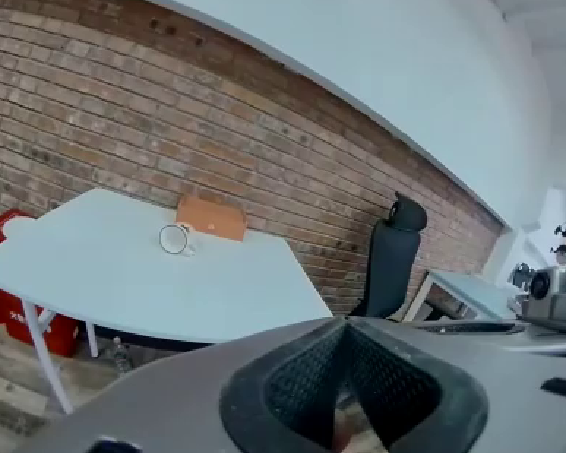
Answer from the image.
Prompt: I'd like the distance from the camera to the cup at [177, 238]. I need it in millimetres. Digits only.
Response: 566

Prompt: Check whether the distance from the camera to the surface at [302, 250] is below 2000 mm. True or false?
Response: True.

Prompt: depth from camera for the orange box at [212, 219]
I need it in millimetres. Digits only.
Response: 756

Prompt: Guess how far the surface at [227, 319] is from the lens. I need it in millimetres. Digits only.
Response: 431

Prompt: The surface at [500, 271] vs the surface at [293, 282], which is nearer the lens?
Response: surface at [293, 282]

